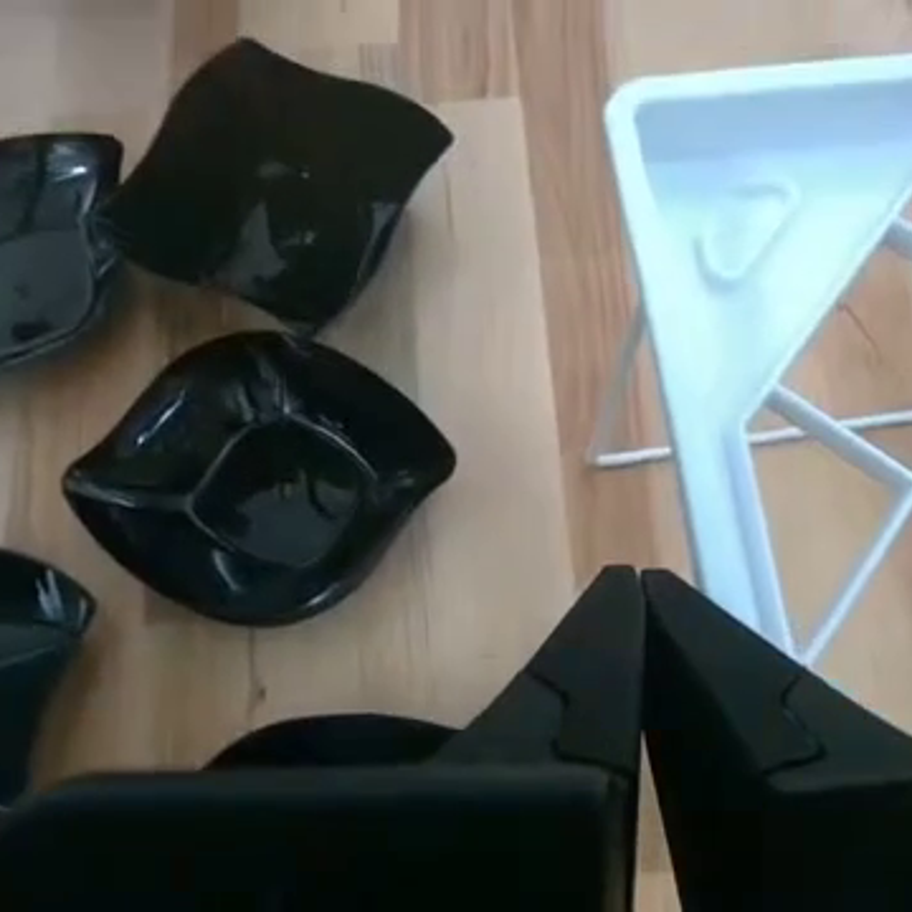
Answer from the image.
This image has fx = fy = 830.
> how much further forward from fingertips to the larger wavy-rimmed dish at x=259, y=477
About 128 millimeters.
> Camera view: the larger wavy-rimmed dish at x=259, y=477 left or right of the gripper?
I'd say left.
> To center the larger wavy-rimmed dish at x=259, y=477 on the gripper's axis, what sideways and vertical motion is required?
Shift 98 millimeters to the left and 34 millimeters down.
